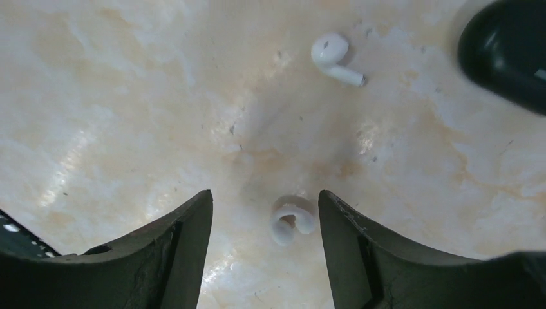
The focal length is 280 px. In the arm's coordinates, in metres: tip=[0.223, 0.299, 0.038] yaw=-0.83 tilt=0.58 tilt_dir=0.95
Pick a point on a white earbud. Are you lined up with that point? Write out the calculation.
White earbud: at (330, 46)
Going straight down, the gripper lands at: (271, 179)
Error right in the picture ≈ 0.029 m
Error up in the picture ≈ 0.075 m
Picture right, in the arm's axes = (cos(yaw), sin(yaw)) = (cos(-0.83), sin(-0.83)) = (0.675, -0.738)
Picture up, in the arm's axes = (-sin(yaw), cos(yaw)) = (0.738, 0.675)
Move = error right * picture right + error up * picture up = 0.029 * (0.675, -0.738) + 0.075 * (0.738, 0.675) = (0.075, 0.029) m
Target = tip + move = (0.223, 0.299) + (0.075, 0.029) = (0.298, 0.328) m
Distance to move = sqrt(0.075^2 + 0.029^2) = 0.080 m
Lined up (within 0.02 m)? 0.080 >= 0.02, so no
